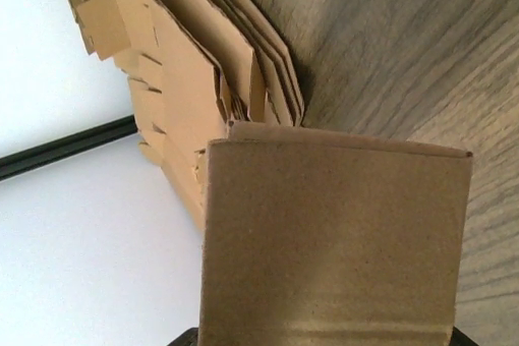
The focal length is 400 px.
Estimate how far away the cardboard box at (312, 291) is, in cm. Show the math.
Actual size ~ 4.8 cm
Edges: (203, 287), (454, 298)
Size in pixels = sqrt((454 - 203)**2 + (298 - 287)**2) = 251 px
Distance from the camera = focal length * actual size / size in pixels = 400 * 4.8 / 251 = 7.6 cm
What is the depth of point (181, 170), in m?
0.68
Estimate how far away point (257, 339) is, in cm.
7.5
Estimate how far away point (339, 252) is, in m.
0.07
